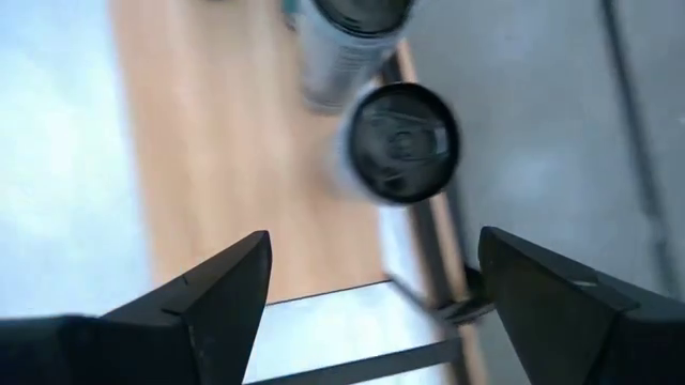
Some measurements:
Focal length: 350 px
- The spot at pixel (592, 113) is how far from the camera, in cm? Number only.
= 114.1
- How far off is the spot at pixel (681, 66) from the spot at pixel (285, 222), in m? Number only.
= 1.637
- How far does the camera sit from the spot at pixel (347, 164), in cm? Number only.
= 15.3
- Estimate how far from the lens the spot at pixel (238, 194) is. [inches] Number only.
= 11.4
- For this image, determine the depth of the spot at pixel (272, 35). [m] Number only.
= 0.293
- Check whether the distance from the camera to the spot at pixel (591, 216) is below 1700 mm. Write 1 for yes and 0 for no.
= 1
